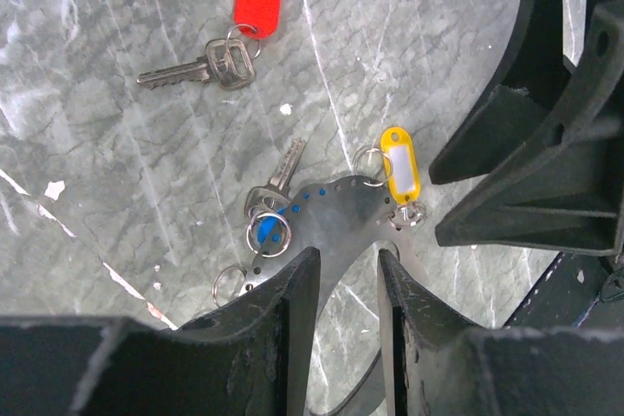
Operator: Camera's view: is rightward or leftward the way to push the silver key at [214, 65] so it ends up touching the yellow tag at [395, 142]?
(A) rightward
(B) leftward
Robot: (A)
Operator: To stack the yellow tag at [395, 142] on top of the silver key at [214, 65], which way across the picture must the yellow tag at [395, 142] be moved, right or left?
(A) right
(B) left
Robot: (B)
